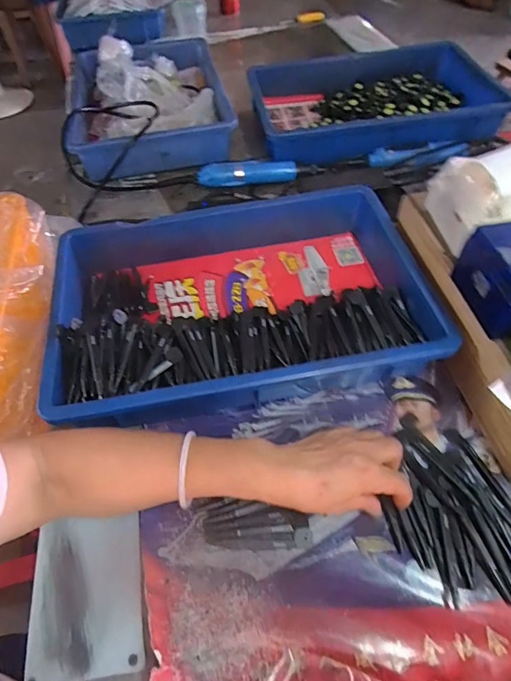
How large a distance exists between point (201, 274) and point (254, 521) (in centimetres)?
34.1

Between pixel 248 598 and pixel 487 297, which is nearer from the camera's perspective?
pixel 248 598

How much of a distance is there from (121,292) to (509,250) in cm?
44.8

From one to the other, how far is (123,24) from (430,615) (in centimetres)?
131.2

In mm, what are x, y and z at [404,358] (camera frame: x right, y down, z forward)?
(151, 18, 430)

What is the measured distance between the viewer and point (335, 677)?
0.337m

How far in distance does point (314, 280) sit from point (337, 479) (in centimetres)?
31.6

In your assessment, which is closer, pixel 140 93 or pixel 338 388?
pixel 338 388

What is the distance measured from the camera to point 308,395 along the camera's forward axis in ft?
1.598

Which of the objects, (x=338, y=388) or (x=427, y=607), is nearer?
(x=427, y=607)

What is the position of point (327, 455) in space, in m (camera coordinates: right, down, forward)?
(0.062, 0.099, 0.362)

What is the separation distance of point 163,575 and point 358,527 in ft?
0.610

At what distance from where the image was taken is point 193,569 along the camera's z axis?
0.380 m

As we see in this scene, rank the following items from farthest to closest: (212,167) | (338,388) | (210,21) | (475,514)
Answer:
(210,21), (212,167), (338,388), (475,514)

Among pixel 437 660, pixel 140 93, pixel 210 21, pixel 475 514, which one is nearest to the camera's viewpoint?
pixel 437 660

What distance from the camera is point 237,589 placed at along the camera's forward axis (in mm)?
367

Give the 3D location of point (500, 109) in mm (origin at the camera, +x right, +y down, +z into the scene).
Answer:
(401, -378, 702)

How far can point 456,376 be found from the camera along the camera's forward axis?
492 mm

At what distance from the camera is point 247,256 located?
617 mm

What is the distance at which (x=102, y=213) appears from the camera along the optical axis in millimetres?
706

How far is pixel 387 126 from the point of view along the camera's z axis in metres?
0.723

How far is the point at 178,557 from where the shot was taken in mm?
385

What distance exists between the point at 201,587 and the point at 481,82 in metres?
0.997
